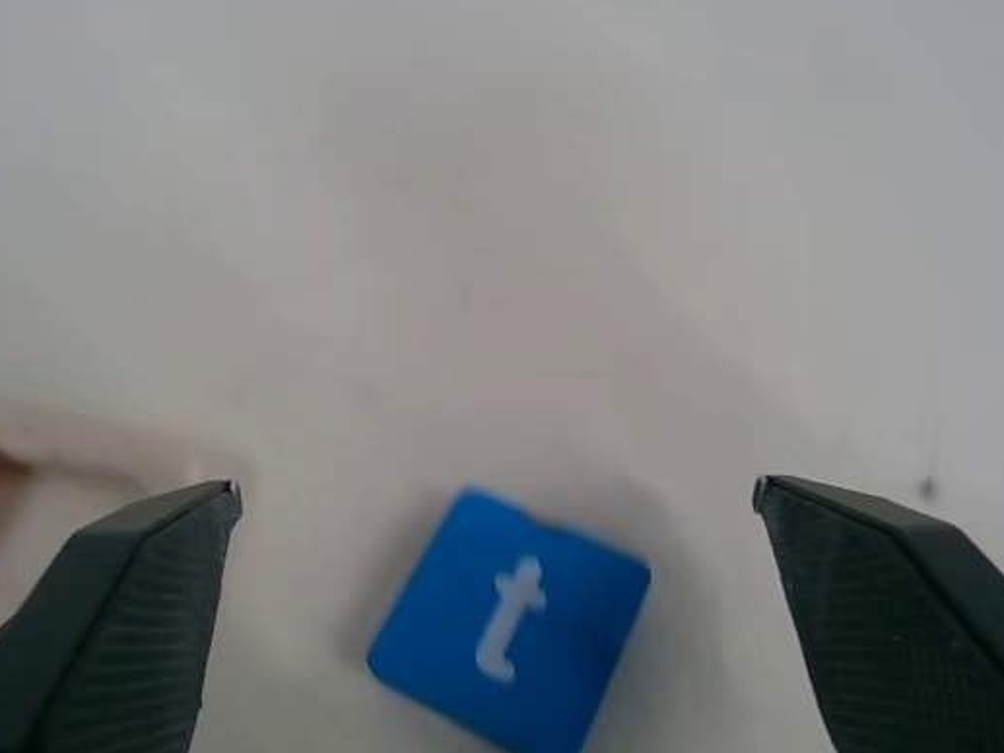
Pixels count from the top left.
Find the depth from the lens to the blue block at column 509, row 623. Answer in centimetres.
The blue block at column 509, row 623 sits about 11.5 cm away.
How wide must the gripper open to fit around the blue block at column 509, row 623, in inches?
1.3 in, roughly.
